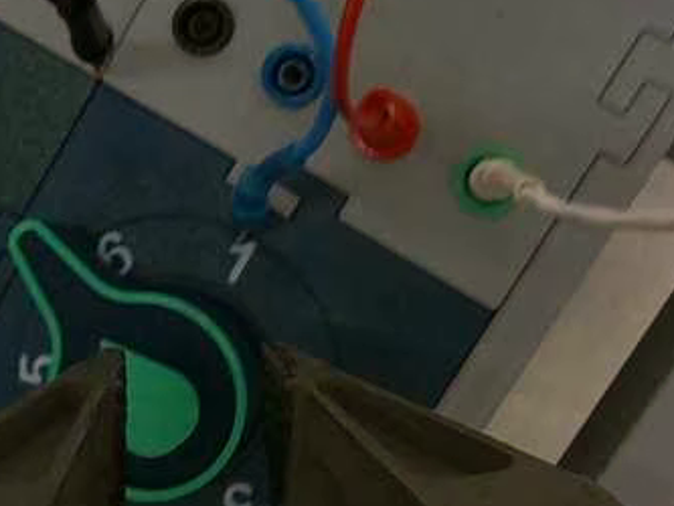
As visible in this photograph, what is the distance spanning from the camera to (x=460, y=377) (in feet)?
0.61

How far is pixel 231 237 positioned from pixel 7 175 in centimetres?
5.6

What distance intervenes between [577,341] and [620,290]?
19mm

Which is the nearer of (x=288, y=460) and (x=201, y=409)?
(x=288, y=460)

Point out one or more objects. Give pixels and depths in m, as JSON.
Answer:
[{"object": "empty blue socket", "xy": [286, 69], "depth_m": 0.186}, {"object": "green pointer knob", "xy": [154, 403], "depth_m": 0.168}, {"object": "red plug", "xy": [383, 120], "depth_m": 0.180}]

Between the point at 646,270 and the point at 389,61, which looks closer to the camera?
the point at 389,61

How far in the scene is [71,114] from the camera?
191 mm

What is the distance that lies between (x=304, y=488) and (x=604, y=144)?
99mm

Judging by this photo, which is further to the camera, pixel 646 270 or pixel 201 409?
pixel 646 270

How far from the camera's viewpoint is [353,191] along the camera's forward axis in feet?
0.61

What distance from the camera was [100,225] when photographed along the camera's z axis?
0.19 metres

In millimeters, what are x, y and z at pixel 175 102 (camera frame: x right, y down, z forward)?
(-36, -34, 189)

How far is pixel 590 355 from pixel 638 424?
0.282 feet

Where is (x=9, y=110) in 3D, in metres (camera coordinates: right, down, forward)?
(-0.077, -0.034, 0.191)

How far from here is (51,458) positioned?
0.298 ft

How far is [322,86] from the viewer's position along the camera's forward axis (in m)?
0.18

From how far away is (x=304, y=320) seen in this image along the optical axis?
18.8cm

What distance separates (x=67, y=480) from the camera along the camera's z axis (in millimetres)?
86
